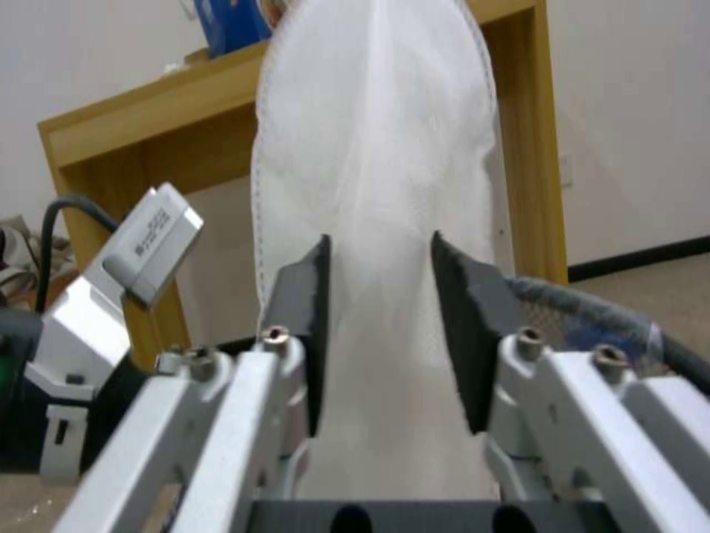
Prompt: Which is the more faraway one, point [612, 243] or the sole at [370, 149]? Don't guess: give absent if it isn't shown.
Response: point [612, 243]

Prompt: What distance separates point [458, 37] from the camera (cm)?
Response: approximately 15 centimetres

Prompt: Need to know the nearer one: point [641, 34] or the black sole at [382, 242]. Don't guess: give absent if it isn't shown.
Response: absent

